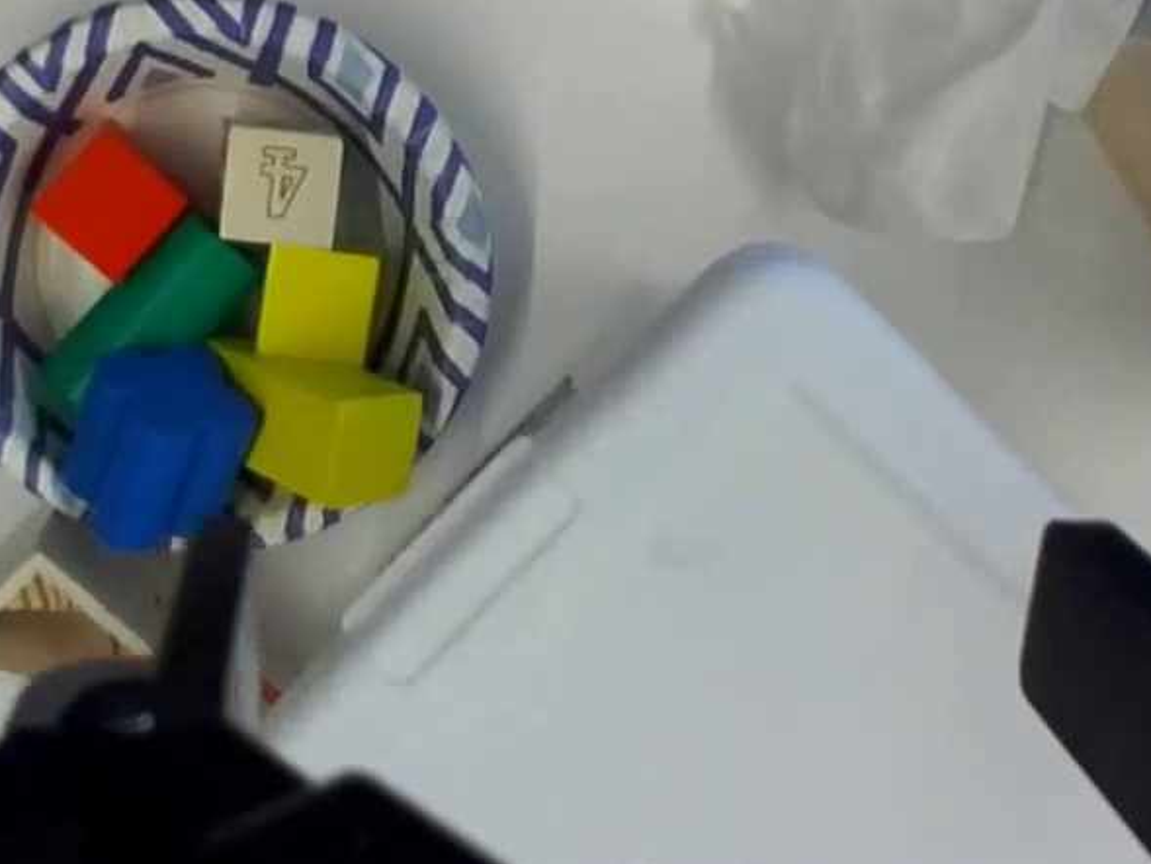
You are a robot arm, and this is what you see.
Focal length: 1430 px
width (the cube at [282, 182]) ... 3.3 centimetres
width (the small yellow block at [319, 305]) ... 3.2 centimetres
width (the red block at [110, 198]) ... 3.4 centimetres
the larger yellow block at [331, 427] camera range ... 38.8 centimetres
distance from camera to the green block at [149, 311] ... 40.0 centimetres
